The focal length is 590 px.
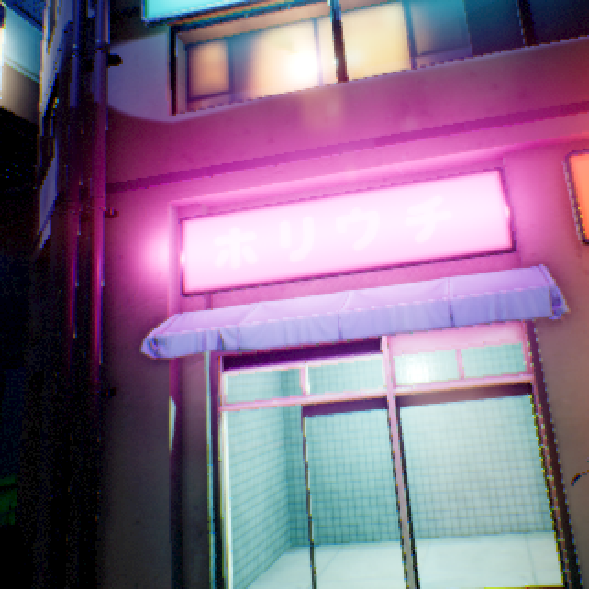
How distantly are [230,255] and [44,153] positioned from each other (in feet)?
19.9

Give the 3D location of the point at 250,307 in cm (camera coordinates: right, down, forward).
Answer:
(-57, 12, 830)

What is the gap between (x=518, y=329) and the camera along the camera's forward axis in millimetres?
7444

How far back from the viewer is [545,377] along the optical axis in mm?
7149

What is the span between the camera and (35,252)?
12.0 meters

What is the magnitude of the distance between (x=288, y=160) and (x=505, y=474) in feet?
20.8

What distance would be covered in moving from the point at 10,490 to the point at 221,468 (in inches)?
928

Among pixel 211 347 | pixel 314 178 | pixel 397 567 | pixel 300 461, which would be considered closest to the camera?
pixel 211 347

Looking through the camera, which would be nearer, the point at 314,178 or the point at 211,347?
the point at 211,347

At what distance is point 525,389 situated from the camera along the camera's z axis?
7375mm

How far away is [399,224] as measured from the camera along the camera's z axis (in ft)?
25.3

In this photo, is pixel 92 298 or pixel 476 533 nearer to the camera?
pixel 92 298

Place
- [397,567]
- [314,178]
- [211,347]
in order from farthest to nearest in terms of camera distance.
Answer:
[397,567] > [314,178] > [211,347]

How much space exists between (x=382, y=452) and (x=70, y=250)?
20.1 ft

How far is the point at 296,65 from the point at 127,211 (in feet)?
11.4

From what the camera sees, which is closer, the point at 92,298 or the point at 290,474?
the point at 92,298

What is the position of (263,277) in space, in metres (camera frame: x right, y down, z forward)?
(-0.40, -0.28, 8.23)

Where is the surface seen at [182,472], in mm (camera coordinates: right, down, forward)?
(-1421, 2270, 8493)

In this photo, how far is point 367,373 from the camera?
10940 millimetres

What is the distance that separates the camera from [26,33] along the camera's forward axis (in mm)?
14428

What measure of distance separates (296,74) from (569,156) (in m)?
4.42

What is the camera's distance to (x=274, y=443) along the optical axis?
10.8 metres

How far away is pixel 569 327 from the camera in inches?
280
